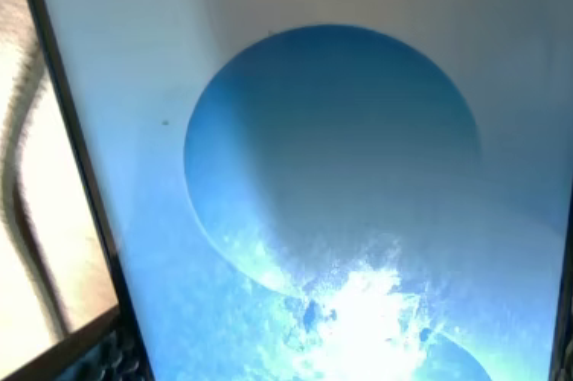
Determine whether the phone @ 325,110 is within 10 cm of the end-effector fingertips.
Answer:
yes
